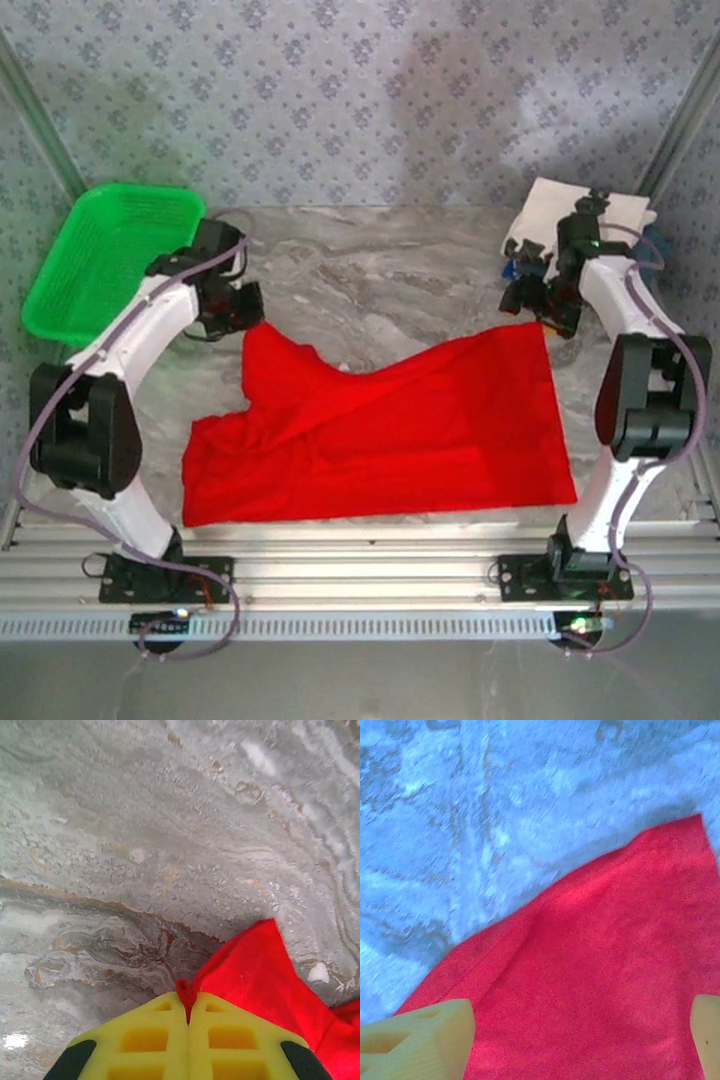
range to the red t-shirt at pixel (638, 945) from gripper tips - 8.7cm.
